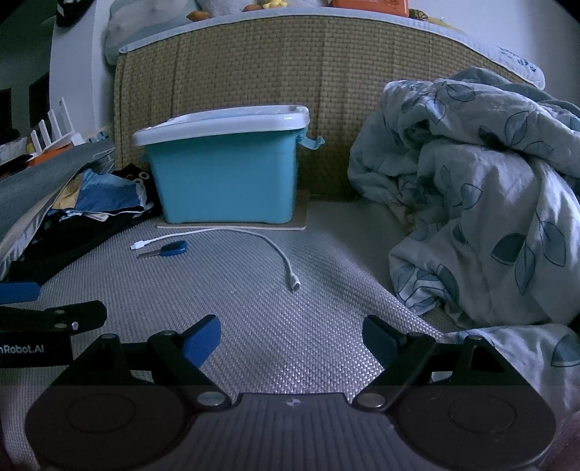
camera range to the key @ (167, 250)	33 cm
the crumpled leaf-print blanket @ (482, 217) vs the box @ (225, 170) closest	the crumpled leaf-print blanket
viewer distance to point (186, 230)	39 cm
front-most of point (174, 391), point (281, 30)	point (174, 391)
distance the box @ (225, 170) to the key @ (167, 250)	13 cm
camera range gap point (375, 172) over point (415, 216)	6 cm
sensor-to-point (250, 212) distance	39 cm
